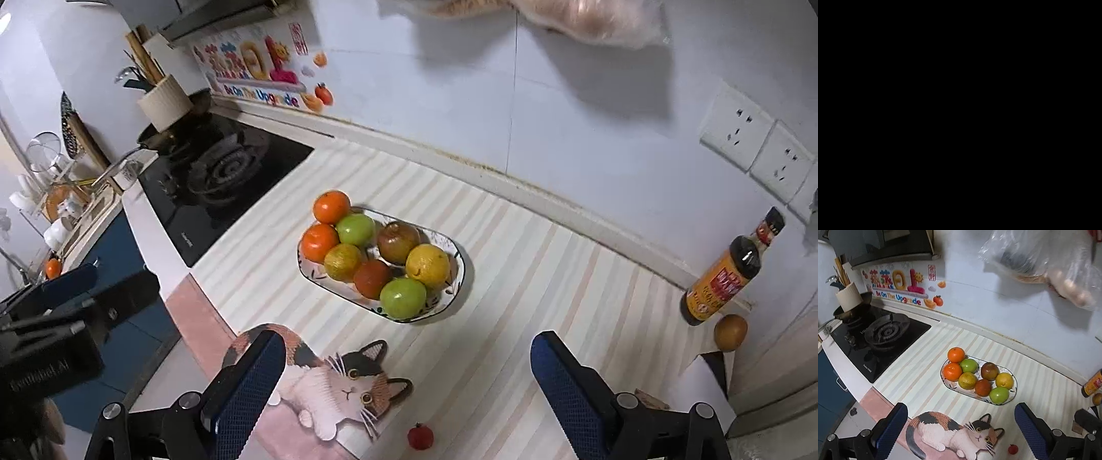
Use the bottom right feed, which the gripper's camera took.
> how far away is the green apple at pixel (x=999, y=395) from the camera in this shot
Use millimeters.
384
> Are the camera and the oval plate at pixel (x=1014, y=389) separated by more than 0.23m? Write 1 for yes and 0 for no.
1
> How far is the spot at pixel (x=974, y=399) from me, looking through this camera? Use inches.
17.1
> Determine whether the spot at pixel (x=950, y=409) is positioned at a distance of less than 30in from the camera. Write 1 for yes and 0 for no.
1
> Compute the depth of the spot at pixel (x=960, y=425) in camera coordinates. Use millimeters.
369
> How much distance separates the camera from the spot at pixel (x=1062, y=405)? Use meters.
0.404
